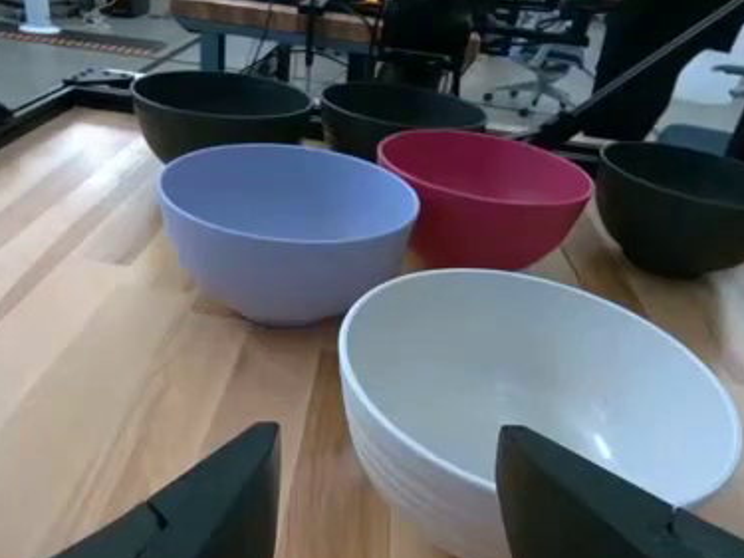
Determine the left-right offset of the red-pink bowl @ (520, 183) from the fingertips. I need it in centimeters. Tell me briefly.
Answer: From here, 13.1 centimeters to the right.
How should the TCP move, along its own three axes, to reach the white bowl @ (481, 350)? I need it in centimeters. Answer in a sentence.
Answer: Move 5.8 centimeters to the right, 5.6 centimeters down and 20.2 centimeters forward.
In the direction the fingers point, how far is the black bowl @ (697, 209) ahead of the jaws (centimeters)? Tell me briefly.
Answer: Roughly 35.1 centimeters ahead of the tips.
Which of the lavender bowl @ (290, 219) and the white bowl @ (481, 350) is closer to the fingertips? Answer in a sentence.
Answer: The closer one is the white bowl.
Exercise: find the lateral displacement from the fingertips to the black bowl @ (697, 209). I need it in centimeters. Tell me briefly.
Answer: Best guess: 23.4 centimeters to the right.
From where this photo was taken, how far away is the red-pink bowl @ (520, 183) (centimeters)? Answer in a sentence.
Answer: It's roughly 51.1 centimeters from the lens.
